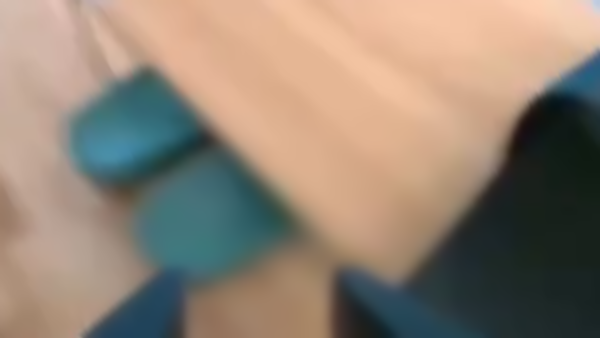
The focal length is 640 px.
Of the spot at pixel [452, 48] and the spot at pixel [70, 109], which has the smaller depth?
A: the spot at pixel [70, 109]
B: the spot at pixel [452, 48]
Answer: B
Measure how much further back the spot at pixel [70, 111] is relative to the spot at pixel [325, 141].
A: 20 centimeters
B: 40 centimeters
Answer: A
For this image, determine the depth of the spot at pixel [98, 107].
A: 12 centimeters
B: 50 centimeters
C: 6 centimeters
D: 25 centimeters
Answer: B
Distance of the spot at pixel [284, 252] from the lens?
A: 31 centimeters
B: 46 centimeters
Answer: B
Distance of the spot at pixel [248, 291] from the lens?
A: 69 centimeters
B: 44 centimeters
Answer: B
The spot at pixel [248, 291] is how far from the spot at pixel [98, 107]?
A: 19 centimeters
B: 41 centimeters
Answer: A
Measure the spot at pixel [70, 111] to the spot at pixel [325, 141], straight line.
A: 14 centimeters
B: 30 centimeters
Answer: B
